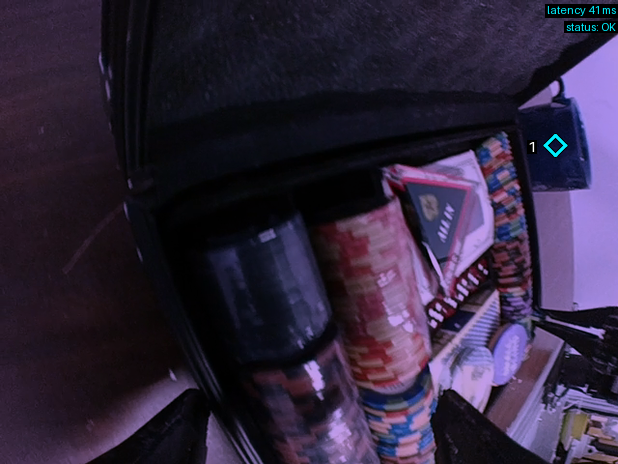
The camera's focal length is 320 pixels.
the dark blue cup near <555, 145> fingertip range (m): 0.274
